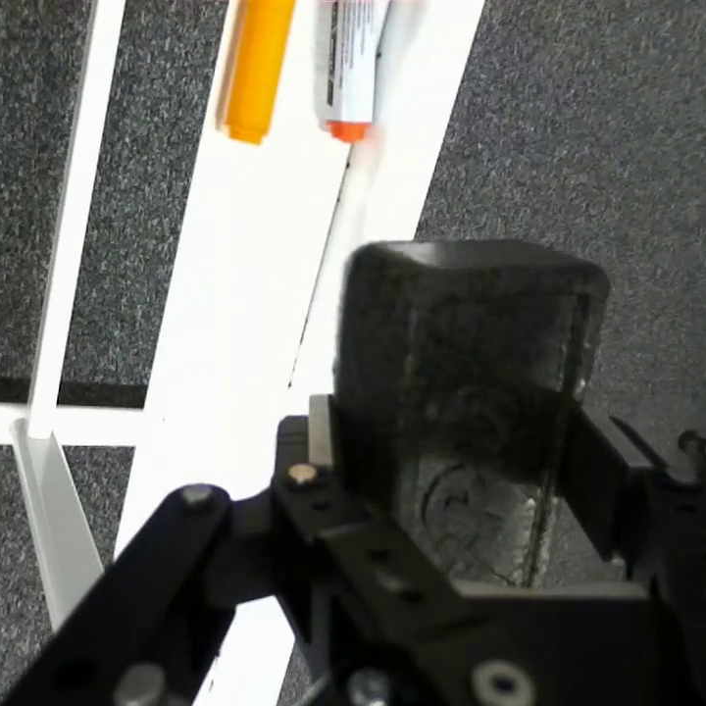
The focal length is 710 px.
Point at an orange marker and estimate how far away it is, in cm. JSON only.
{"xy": [261, 74], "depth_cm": 24.5}
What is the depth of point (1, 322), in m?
0.919
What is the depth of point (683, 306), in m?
1.576
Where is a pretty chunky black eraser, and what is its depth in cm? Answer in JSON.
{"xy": [472, 363], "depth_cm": 14.5}
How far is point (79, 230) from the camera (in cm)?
78.4
